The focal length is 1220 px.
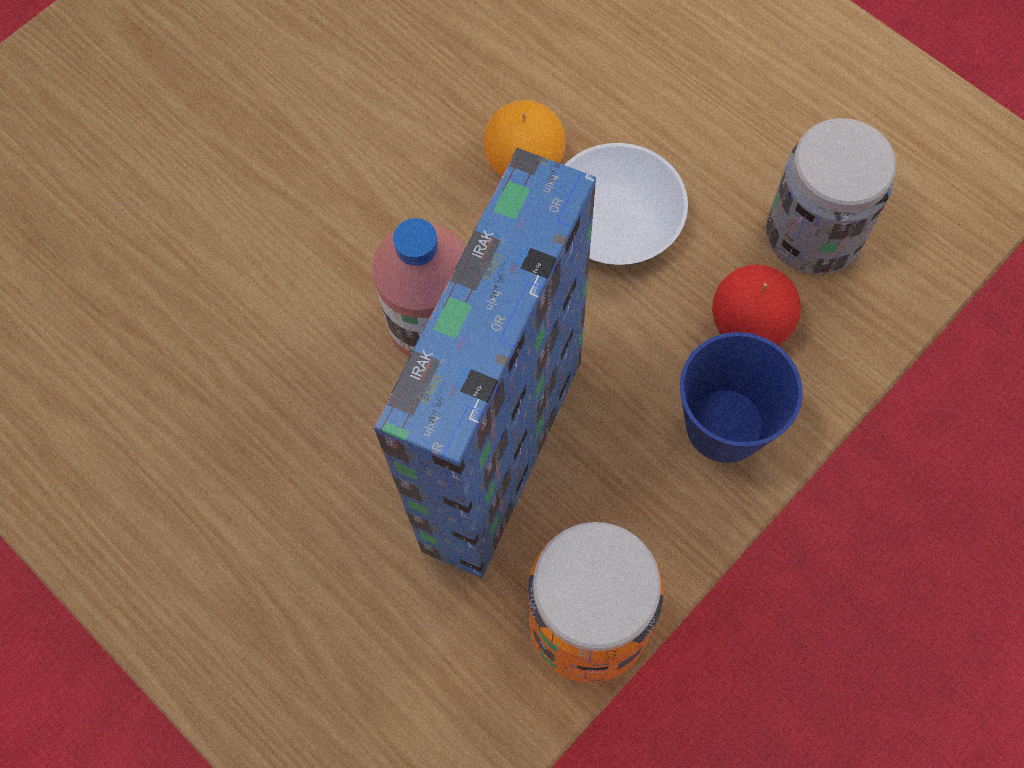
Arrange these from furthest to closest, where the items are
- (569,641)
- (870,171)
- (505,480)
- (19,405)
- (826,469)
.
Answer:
(826,469) → (19,405) → (870,171) → (505,480) → (569,641)

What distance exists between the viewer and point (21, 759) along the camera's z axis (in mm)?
1694

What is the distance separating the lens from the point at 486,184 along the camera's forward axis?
3.314ft

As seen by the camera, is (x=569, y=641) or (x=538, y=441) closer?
(x=569, y=641)

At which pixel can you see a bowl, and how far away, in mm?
[632, 202], 996 mm

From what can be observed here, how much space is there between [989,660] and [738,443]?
1.07m

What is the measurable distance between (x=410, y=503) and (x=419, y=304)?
6.36 inches

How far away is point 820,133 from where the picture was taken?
2.919ft

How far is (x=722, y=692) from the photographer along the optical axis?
5.599 feet

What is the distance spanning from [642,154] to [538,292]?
1.186ft

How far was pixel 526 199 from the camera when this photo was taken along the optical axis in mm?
685

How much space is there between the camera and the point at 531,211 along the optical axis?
682 mm

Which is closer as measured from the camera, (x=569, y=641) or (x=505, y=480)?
(x=569, y=641)

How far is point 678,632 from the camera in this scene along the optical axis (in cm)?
173.8

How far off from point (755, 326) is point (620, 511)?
17.0cm

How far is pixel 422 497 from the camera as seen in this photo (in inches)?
28.98

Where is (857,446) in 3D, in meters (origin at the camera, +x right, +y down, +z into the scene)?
(0.519, 0.094, 1.833)

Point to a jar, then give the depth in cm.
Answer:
(593, 601), 74.4 cm

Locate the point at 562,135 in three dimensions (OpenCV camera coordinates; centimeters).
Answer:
(4.0, -19.9, 97.5)
